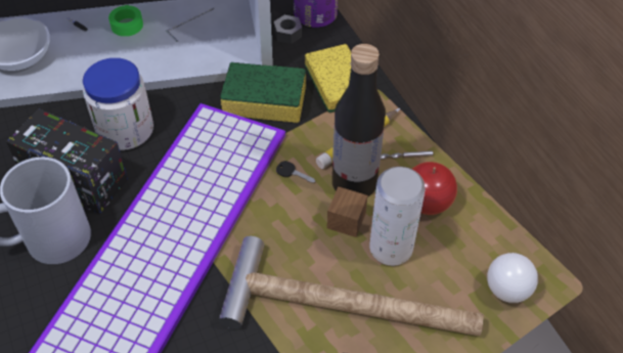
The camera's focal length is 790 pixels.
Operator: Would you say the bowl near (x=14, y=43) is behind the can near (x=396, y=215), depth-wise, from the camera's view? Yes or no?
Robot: yes
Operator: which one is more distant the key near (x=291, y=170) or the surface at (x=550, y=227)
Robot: the surface at (x=550, y=227)
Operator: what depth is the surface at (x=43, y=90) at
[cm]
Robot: 110.8 centimetres
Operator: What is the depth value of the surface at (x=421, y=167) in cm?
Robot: 97.5 centimetres
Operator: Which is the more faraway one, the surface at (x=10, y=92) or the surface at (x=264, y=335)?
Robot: the surface at (x=10, y=92)
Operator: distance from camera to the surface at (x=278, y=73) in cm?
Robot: 110.1 centimetres
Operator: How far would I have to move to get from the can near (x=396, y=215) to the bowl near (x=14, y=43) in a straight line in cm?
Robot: 65.2 centimetres
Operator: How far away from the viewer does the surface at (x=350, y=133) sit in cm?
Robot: 91.4 centimetres
